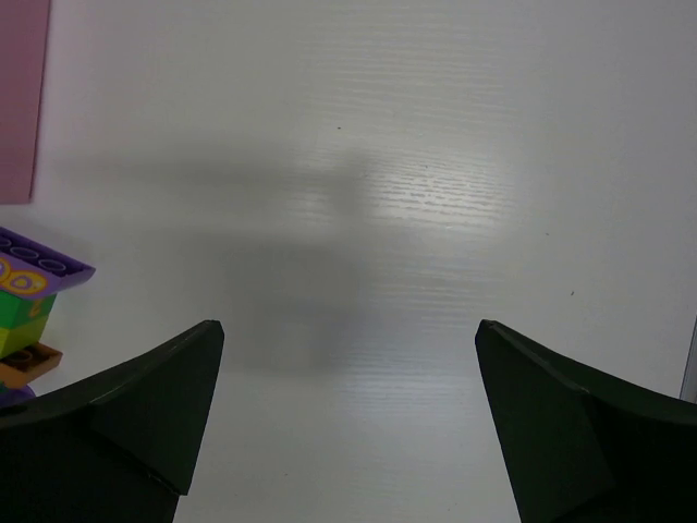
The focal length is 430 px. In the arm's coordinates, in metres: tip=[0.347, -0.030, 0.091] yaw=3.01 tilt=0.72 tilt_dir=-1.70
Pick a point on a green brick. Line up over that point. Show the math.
Green brick: pixel (17, 311)
Going straight down, the gripper lands at: (350, 279)
Gap right in the picture ≈ -0.177 m
Gap up in the picture ≈ -0.011 m
Picture right, in the arm's axes = (cos(yaw), sin(yaw)) = (cos(3.01), sin(3.01)) = (-0.991, 0.131)
Picture up, in the arm's axes = (-sin(yaw), cos(yaw)) = (-0.131, -0.991)
Move = gap right * picture right + gap up * picture up = -0.177 * (-0.991, 0.131) + (-0.011) * (-0.131, -0.991) = (0.177, -0.012) m
Target = tip + move = (0.347, -0.030) + (0.177, -0.012) = (0.524, -0.042) m
Length of the move = sqrt(0.177^2 + (-0.012)^2) = 0.177 m
Already lined up (within 0.02 m)? 0.177 >= 0.02, so no
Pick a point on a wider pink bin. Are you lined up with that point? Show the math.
Wider pink bin: pixel (25, 33)
Going straight down, the gripper lands at: (350, 279)
Gap right in the picture ≈ -0.172 m
Gap up in the picture ≈ 0.136 m
Picture right, in the arm's axes = (cos(yaw), sin(yaw)) = (cos(3.01), sin(3.01)) = (-0.991, 0.131)
Picture up, in the arm's axes = (-sin(yaw), cos(yaw)) = (-0.131, -0.991)
Move = gap right * picture right + gap up * picture up = -0.172 * (-0.991, 0.131) + 0.136 * (-0.131, -0.991) = (0.153, -0.157) m
Target = tip + move = (0.347, -0.030) + (0.153, -0.157) = (0.500, -0.187) m
Length of the move = sqrt(0.153^2 + (-0.157)^2) = 0.219 m
Lined up (within 0.02 m)? 0.219 >= 0.02, so no
